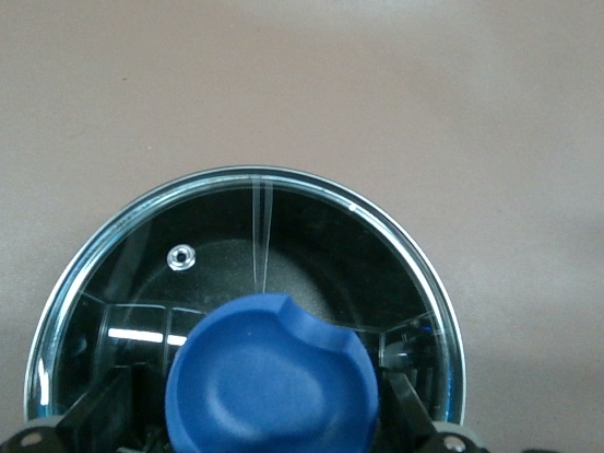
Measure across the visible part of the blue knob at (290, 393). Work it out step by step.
Actual size ≈ 6.1 cm
Edges: (166, 393), (377, 393)
Size in pixels = 377 − 166 = 211 px
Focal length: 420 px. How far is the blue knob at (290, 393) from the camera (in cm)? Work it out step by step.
Distance from the camera = focal length × actual size ÷ size in pixels = 420 × 6.1 ÷ 211 = 12.1 cm
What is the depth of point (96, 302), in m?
0.17
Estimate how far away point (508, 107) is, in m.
0.31
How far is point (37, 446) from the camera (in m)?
0.10
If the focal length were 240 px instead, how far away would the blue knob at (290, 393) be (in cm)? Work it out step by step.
Distance from the camera = focal length × actual size ÷ size in pixels = 240 × 6.1 ÷ 211 = 6.9 cm
